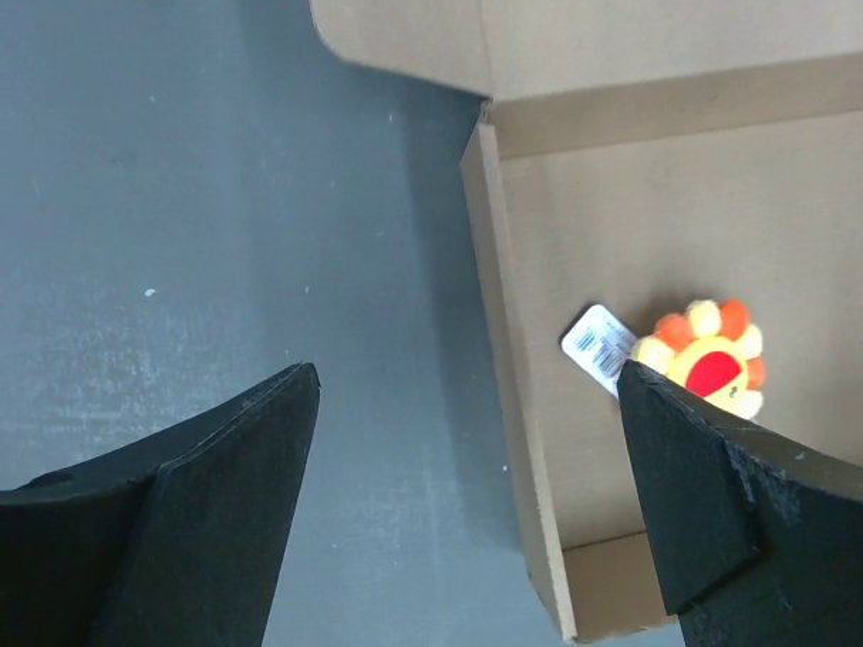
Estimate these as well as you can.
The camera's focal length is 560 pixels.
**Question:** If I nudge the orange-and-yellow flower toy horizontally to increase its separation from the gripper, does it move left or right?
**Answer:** Right.

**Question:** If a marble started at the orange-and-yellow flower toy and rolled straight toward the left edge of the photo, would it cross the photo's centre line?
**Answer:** Yes.

